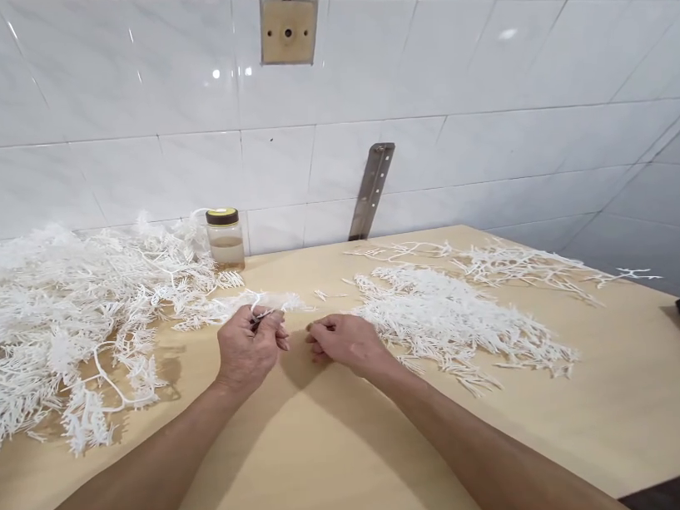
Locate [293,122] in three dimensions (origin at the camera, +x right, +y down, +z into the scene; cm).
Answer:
(-8.9, -33.1, 52.9)

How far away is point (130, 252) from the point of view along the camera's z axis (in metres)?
0.41

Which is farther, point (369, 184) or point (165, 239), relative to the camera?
point (369, 184)

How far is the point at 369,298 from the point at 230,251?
0.30m

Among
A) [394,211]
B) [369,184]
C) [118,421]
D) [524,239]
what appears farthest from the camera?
[524,239]

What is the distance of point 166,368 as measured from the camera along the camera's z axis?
1.012 ft

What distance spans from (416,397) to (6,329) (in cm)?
48.8

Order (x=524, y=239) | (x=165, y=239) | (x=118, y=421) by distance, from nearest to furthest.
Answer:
1. (x=118, y=421)
2. (x=165, y=239)
3. (x=524, y=239)

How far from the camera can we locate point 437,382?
15.91 inches

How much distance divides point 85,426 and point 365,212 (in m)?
0.76

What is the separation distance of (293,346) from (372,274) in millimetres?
302

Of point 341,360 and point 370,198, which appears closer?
point 341,360

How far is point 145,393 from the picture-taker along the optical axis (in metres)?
0.25

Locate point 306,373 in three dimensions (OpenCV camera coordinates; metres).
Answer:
(-0.042, 0.218, 0.359)

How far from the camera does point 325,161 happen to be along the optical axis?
61.4 centimetres

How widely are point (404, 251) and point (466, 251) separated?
129 millimetres

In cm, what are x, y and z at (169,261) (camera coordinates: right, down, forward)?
(-34.1, 1.3, 47.4)

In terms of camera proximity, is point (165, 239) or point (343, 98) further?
point (343, 98)

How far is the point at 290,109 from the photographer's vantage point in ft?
1.68

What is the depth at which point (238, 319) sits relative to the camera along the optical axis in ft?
0.97

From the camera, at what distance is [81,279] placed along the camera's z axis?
0.28 metres

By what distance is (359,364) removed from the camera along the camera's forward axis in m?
0.32

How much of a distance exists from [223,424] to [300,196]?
57.5 cm
